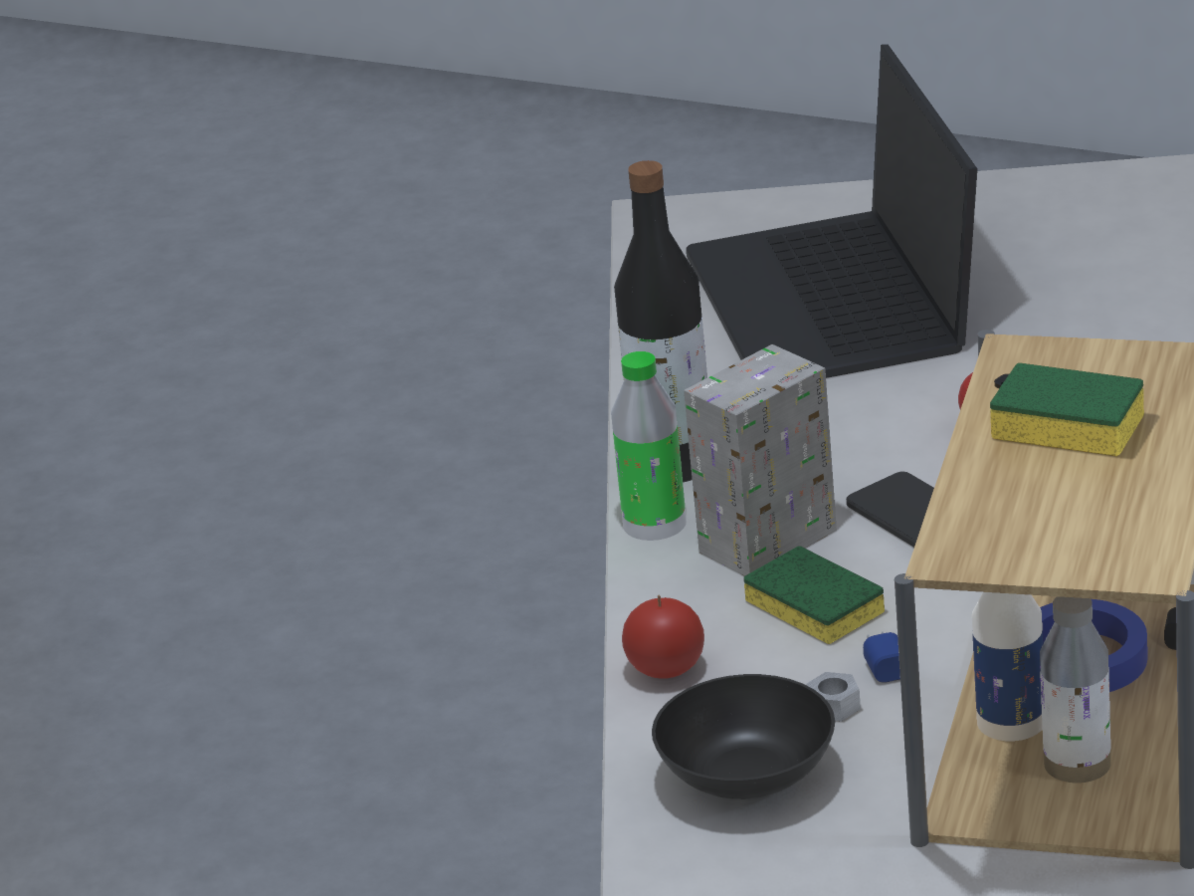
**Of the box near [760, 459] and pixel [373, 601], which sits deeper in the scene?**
Pixel [373, 601]

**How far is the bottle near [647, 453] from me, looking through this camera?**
About 3.12 m

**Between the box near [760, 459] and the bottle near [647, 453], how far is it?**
About 0.12 m

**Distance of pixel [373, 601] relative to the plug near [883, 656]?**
About 2.04 m

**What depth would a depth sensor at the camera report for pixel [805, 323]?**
About 3.46 m

